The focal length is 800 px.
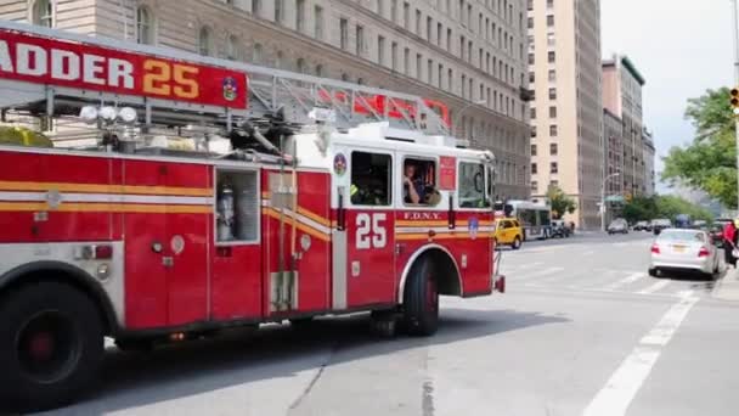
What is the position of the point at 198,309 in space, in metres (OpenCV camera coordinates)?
(-1.69, 1.00, 7.90)

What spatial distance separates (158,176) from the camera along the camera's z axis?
7.56m

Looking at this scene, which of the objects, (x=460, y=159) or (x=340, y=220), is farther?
(x=460, y=159)

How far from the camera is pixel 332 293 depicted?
941cm

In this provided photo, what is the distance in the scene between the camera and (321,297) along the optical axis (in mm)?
9273

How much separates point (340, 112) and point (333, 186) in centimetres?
171

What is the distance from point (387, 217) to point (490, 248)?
97.2 inches

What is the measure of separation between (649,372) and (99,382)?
571 cm

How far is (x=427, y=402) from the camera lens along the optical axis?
23.7 feet

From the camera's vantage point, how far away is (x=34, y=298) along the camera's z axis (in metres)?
6.64

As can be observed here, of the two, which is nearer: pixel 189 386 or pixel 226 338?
pixel 189 386

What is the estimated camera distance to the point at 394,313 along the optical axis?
10.8 m

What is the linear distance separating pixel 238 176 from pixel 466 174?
418 cm

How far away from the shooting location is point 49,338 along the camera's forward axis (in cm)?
686

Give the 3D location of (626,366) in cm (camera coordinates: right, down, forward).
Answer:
(288, 177, 895)

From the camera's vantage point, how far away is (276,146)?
955cm

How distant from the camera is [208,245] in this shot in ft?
26.3

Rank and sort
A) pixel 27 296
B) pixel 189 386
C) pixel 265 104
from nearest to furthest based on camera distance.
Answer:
pixel 27 296 → pixel 189 386 → pixel 265 104

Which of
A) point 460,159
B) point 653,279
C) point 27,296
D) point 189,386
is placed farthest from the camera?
point 653,279

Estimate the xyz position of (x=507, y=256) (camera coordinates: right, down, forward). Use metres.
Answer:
(6.09, 2.12, 35.31)

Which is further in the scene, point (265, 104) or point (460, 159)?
point (460, 159)

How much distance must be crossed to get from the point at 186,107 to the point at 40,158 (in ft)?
6.60

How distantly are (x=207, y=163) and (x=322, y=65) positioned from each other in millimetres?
42081
